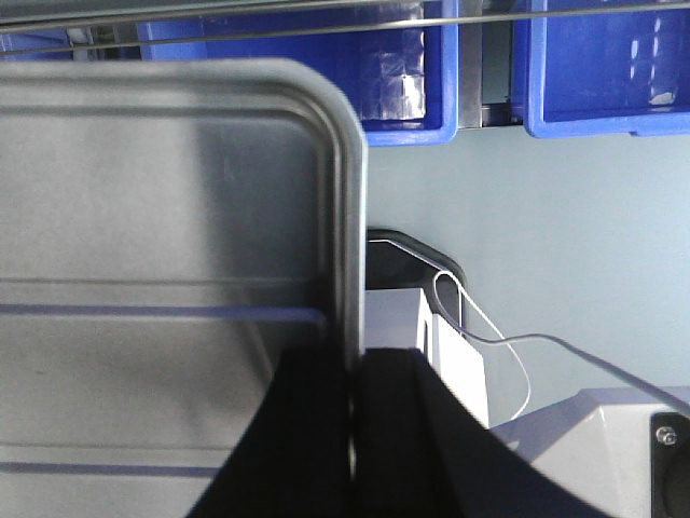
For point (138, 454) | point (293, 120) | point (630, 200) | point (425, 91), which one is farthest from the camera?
point (630, 200)

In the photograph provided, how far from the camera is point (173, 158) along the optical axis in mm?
117

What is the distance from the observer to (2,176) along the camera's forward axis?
121 mm

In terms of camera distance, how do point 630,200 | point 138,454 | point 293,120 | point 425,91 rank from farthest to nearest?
1. point 630,200
2. point 425,91
3. point 138,454
4. point 293,120

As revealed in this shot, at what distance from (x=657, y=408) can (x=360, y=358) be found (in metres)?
0.285

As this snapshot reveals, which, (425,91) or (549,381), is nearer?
(425,91)

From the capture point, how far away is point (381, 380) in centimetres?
10.6

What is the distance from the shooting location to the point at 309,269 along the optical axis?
121 mm

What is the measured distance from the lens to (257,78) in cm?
10.5

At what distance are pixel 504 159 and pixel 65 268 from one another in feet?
3.081

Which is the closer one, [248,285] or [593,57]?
[248,285]

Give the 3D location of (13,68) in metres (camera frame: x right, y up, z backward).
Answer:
(-0.066, 0.035, -0.107)

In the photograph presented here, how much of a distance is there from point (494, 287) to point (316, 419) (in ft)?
3.216

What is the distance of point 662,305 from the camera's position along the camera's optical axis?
41.25 inches

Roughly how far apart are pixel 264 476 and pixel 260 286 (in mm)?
55

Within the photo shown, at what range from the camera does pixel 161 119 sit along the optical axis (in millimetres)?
113

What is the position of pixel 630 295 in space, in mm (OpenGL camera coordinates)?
(551, -104, -1039)

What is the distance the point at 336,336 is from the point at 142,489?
0.080 m

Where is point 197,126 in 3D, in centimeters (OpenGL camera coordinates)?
(-3.1, 2.4, -11.4)

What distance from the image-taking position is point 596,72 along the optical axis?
0.826m

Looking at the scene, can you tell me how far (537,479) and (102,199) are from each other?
0.103 m

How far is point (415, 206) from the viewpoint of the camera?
39.92 inches

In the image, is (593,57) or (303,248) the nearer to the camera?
(303,248)
